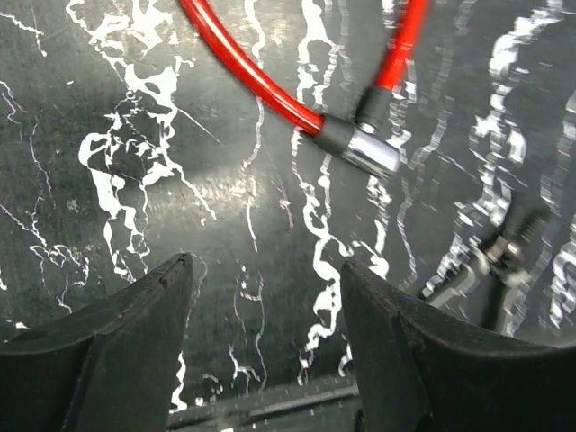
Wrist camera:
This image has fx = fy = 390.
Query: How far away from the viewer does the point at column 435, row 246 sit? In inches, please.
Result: Close to 12.9 inches.
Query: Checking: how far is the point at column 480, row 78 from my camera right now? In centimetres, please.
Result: It's 28.9 centimetres away.
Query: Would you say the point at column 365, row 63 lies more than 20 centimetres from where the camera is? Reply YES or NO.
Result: YES
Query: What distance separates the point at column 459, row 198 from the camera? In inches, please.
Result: Approximately 12.6 inches.
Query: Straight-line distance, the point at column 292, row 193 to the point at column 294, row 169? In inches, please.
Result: It comes to 0.6 inches.
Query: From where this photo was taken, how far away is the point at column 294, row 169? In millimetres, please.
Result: That's 264 millimetres.
